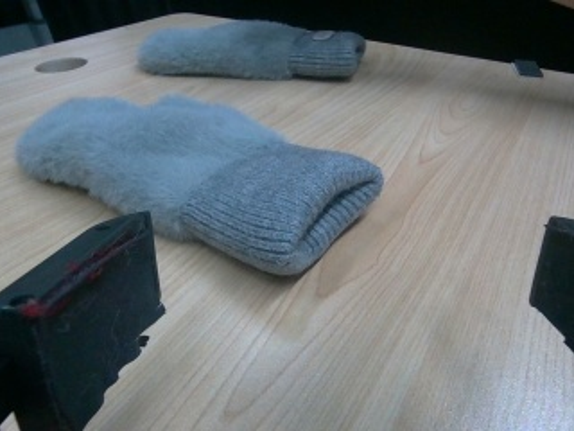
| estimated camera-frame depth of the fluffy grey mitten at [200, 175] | 0.20 metres |
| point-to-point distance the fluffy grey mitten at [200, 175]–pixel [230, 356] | 0.09 metres |
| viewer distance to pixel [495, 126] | 0.28 metres |
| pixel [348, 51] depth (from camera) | 0.34 metres |
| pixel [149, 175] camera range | 0.20 metres |
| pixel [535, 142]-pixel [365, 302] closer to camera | pixel [365, 302] |
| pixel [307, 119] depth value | 0.30 metres |
